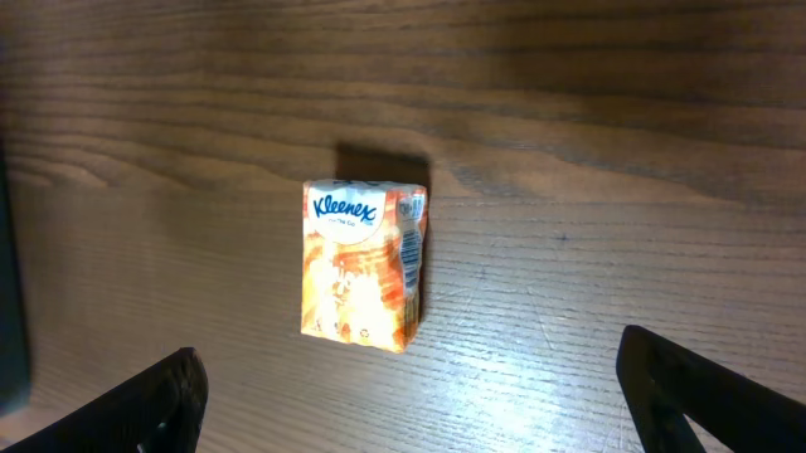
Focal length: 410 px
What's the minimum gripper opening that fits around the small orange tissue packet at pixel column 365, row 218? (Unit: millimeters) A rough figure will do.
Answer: 52
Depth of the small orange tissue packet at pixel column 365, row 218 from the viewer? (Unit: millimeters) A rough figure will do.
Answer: 169
